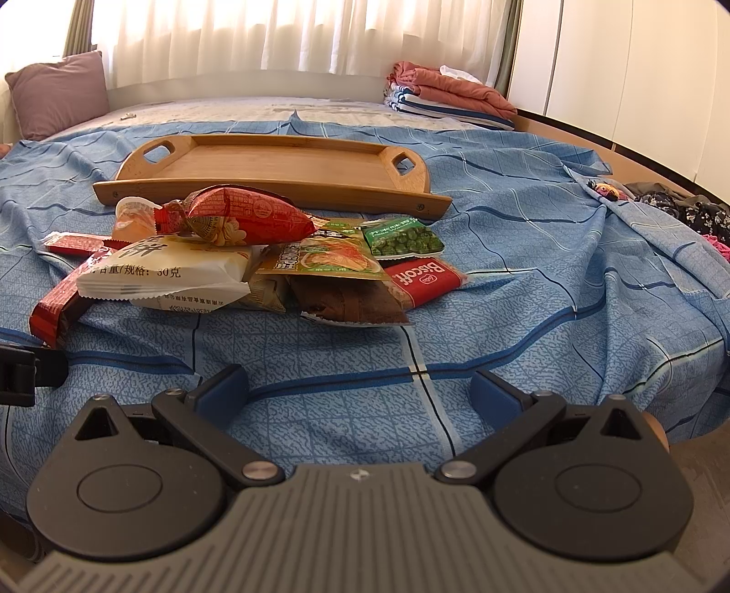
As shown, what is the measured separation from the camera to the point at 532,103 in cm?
121.6

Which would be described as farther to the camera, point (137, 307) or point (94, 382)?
point (137, 307)

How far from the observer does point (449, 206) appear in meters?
0.35

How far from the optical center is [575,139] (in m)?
1.01

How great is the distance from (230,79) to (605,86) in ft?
5.48

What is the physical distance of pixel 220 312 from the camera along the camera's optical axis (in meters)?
0.17

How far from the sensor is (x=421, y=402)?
140mm

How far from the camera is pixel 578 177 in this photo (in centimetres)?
58.1

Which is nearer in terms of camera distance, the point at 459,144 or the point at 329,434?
the point at 329,434

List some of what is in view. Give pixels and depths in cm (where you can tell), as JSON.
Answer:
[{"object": "empty wooden tray", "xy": [274, 164], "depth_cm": 40.4}, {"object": "brown packet", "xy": [351, 304], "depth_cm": 16.3}, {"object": "mauve pillow", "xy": [57, 94]}, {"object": "green pea packet", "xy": [404, 238], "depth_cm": 23.0}, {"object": "red Biscoff pack", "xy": [424, 278], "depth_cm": 20.7}]

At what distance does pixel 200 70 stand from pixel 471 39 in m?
1.44

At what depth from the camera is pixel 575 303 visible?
6.86 inches

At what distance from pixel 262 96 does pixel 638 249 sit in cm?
170.9

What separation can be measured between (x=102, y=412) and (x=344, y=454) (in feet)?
0.28

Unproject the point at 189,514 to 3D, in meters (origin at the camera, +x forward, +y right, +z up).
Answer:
(0.041, -0.028, -0.036)

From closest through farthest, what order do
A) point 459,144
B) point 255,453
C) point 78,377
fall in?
point 255,453
point 78,377
point 459,144

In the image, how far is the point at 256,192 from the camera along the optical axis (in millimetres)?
183

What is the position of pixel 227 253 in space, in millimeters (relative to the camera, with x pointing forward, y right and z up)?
(163, -68, 19)
